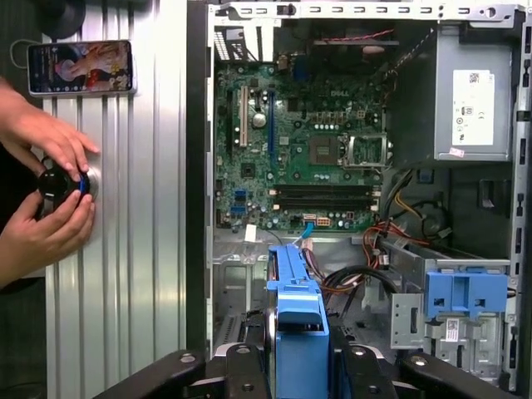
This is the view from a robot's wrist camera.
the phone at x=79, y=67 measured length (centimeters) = 16.4
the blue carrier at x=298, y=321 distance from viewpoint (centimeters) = 13.6
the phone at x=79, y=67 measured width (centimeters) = 7.6
